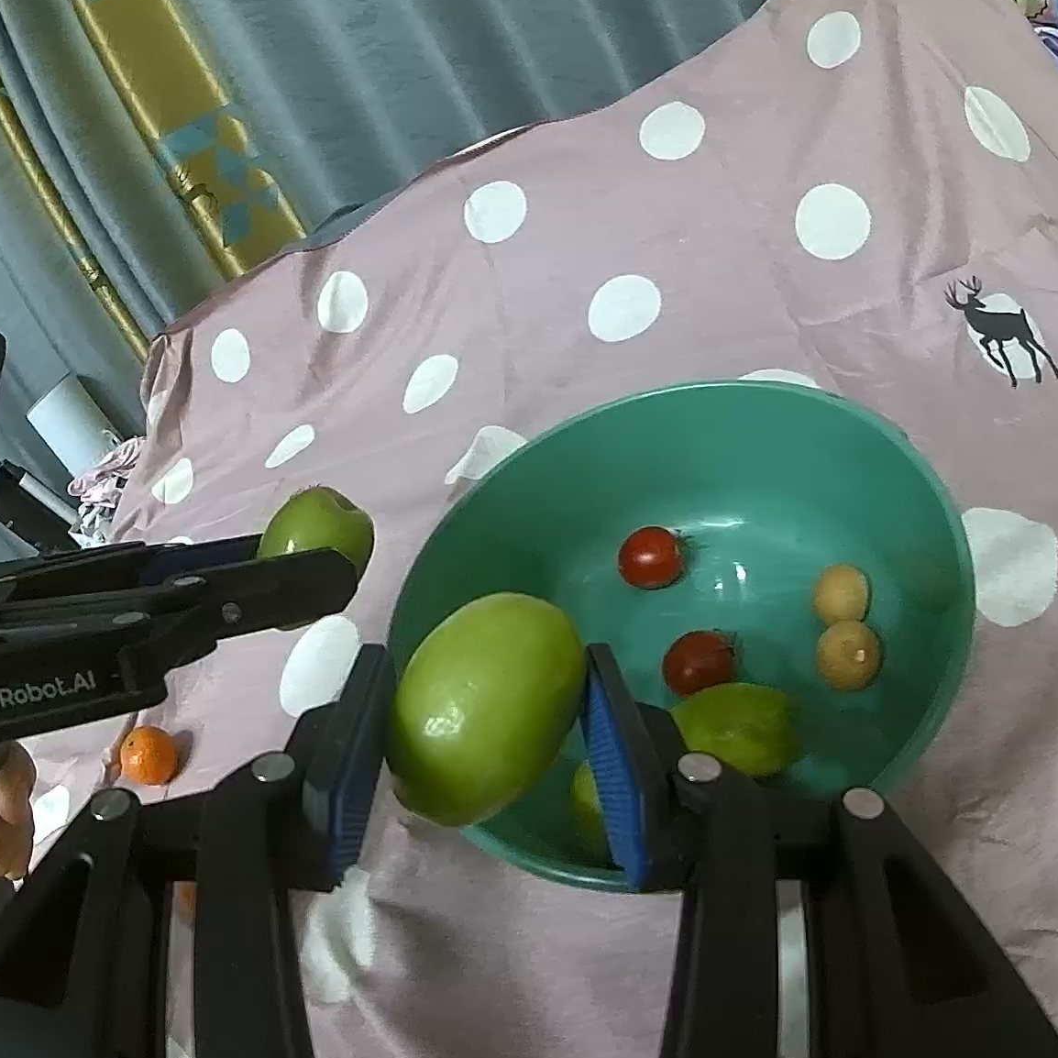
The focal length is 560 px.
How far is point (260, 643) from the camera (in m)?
0.38
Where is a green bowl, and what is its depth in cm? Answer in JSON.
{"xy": [780, 480], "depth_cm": 23.2}
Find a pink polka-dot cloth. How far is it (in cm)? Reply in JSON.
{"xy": [872, 199], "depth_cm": 31.5}
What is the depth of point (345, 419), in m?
0.61
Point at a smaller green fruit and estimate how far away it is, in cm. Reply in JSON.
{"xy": [734, 721], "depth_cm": 17.0}
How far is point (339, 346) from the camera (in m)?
0.62
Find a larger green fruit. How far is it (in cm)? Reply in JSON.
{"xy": [490, 691], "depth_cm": 9.6}
